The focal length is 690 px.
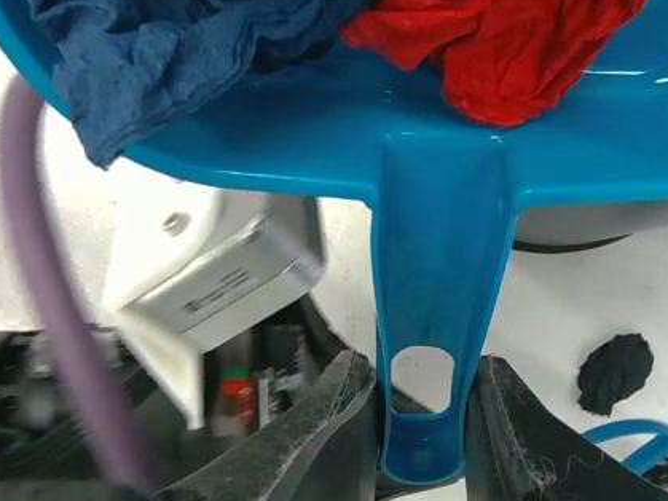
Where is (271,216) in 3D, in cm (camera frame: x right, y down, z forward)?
(-1.4, -0.8, 16.3)

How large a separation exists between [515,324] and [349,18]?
1.160ft

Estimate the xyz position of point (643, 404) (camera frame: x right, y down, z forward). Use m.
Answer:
(0.196, 0.098, 0.413)

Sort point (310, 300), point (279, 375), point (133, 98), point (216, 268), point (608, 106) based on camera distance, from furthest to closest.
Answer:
point (310, 300) > point (279, 375) > point (216, 268) > point (608, 106) > point (133, 98)

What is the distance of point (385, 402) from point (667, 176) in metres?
0.07

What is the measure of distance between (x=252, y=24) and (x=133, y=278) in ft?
0.32

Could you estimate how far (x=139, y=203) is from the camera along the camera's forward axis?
18.1 centimetres

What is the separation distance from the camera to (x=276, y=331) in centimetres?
20.3

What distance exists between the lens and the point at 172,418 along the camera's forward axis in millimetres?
210

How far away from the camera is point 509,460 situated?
8.4 cm

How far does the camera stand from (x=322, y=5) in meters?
0.09

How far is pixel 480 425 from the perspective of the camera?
110mm

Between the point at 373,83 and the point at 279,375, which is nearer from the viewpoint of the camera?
the point at 373,83

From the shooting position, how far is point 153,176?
7.20 inches

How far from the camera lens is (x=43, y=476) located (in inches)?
8.34

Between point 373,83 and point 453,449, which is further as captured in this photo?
point 453,449

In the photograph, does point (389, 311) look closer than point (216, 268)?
Yes

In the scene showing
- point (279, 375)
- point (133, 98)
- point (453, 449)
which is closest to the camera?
point (133, 98)

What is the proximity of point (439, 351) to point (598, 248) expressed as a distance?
0.33 meters

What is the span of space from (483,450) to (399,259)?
0.110 ft

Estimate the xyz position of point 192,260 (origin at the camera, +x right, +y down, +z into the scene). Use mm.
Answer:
(-32, 3, 165)

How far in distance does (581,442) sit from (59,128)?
0.41 metres

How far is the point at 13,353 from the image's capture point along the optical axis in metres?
0.23
